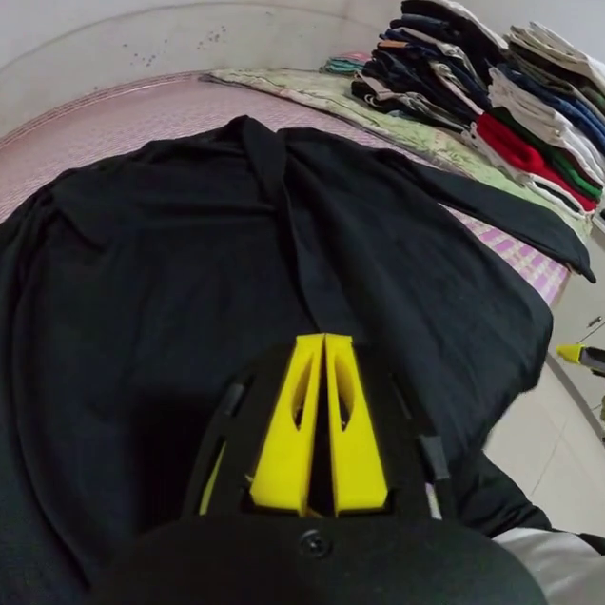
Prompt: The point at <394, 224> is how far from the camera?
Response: 28.2 centimeters

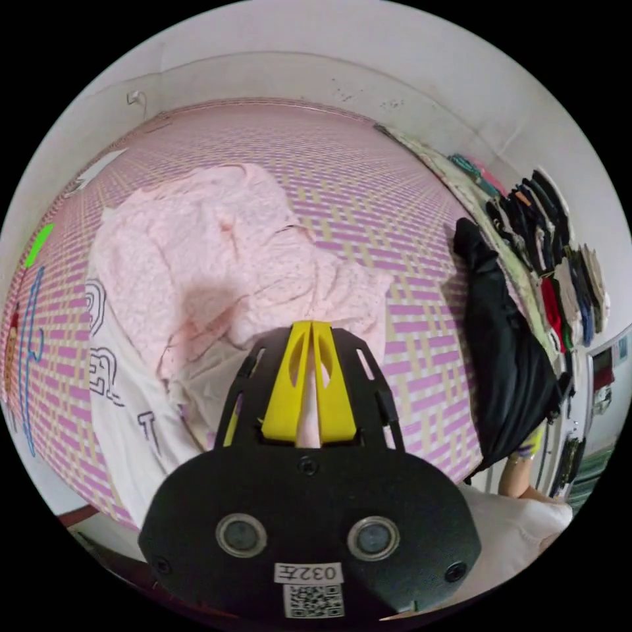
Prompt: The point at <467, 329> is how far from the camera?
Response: 25.5 centimeters

